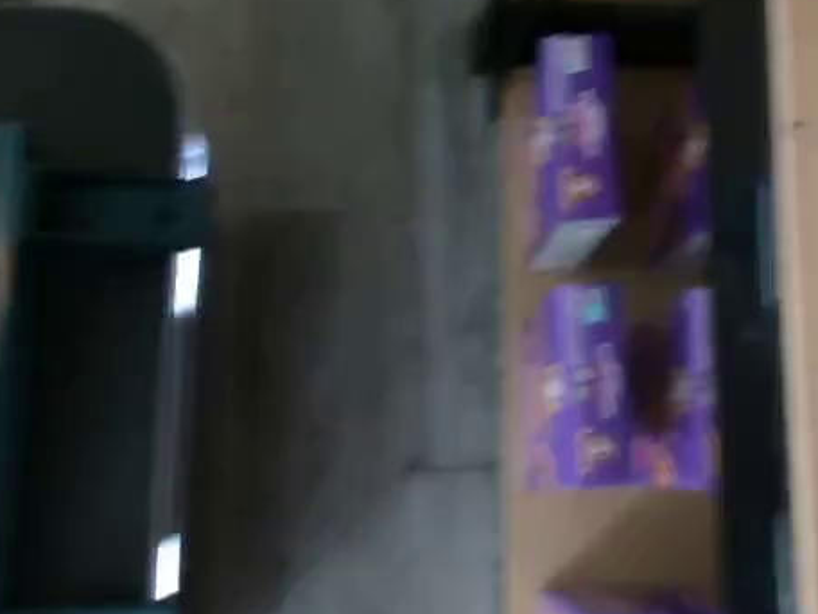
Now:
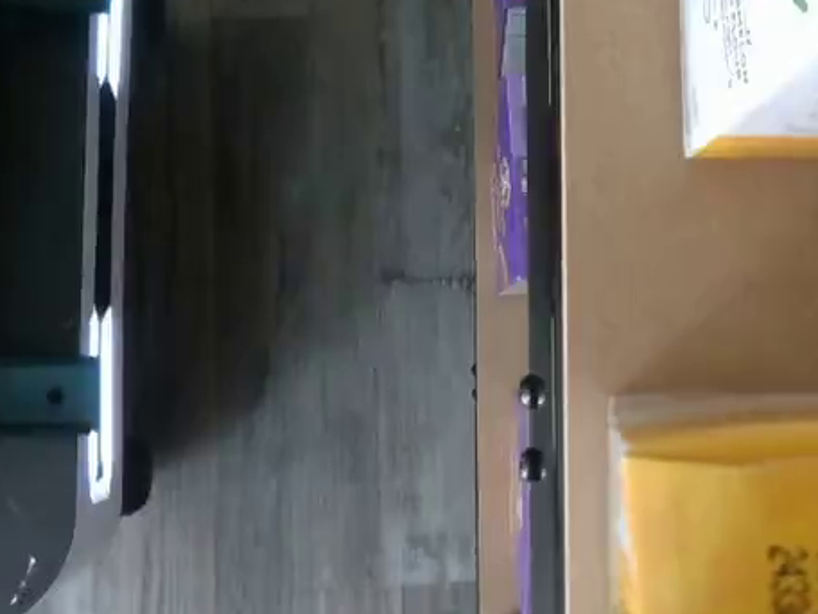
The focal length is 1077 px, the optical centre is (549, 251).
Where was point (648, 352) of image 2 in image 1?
out of view
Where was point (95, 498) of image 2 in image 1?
out of view
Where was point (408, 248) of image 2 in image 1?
[431, 441]
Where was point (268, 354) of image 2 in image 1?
[288, 552]
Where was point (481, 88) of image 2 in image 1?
[510, 286]
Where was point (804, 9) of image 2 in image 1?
out of view
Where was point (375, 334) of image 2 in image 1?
[398, 530]
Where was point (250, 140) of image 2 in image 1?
[276, 333]
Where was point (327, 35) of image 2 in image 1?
[355, 228]
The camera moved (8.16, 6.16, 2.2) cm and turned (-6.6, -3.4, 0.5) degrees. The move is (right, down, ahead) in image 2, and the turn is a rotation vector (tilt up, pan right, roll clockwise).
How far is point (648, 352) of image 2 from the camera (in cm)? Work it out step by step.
In image 1: out of view, so can't triangulate
Depth by eye ≈ 25.7 cm
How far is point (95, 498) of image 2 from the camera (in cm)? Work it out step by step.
In image 1: out of view, so can't triangulate
Depth by eye ≈ 64.7 cm
